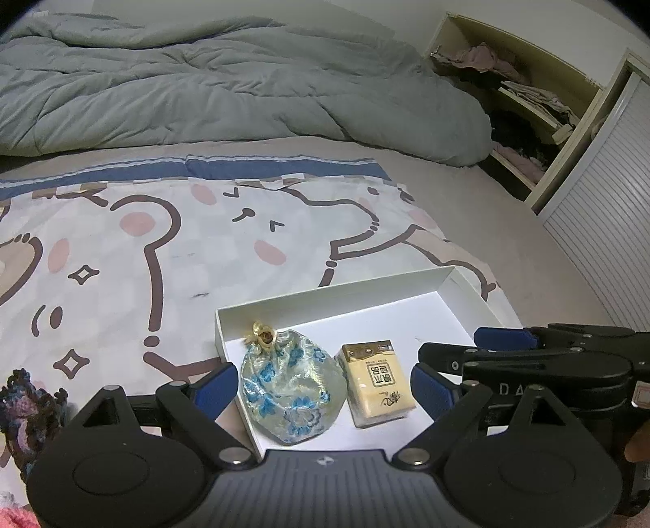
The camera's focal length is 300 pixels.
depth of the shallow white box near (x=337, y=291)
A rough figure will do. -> 30 cm
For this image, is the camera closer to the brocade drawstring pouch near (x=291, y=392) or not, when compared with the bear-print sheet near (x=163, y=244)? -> Yes
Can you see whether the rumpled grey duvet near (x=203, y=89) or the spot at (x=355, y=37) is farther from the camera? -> The spot at (x=355, y=37)
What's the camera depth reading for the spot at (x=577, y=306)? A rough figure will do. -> 64 cm
